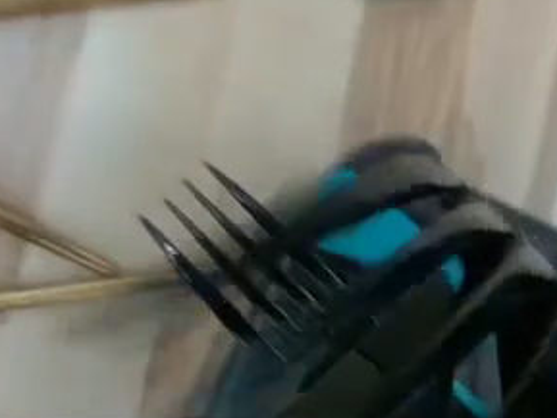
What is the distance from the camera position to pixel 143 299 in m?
0.223

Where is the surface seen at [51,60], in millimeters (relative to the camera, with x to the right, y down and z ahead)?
(-69, -46, 212)

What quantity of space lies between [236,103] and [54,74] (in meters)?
0.056

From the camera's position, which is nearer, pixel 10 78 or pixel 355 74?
pixel 10 78

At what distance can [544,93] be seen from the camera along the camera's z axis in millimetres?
252

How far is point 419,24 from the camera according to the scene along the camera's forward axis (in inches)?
9.35

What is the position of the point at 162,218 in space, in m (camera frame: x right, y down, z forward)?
(-0.037, 0.003, 0.223)

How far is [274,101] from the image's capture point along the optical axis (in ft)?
0.748

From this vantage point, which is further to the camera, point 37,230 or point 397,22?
point 397,22

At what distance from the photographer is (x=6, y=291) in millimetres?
214

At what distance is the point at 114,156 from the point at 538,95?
16.9cm

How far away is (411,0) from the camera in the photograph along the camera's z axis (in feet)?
0.775

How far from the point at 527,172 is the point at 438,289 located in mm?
181

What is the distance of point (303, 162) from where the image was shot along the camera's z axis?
0.232 metres

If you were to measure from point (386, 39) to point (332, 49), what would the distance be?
0.022 m

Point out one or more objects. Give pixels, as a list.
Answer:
- dark tines (222, 247)
- blue-handled fork (299, 257)

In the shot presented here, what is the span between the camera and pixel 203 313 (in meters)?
0.228
